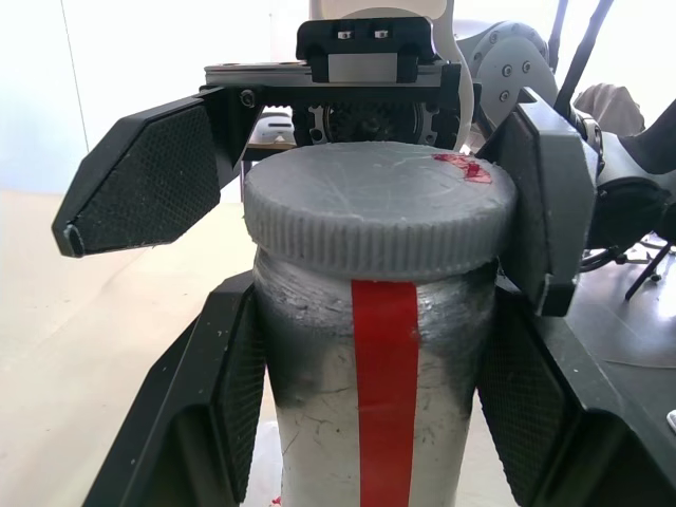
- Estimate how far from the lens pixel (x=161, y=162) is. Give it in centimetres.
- 8.0 cm
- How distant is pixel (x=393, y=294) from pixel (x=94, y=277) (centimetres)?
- 47.1 cm
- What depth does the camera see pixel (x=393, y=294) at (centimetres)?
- 6.2 cm
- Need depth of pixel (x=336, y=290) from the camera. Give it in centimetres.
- 6.4 cm
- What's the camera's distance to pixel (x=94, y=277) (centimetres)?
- 44.7 cm
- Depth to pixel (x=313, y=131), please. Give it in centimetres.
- 12.5 cm
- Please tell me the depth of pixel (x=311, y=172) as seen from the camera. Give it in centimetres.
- 7.5 cm
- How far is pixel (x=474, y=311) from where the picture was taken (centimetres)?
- 6.8 cm
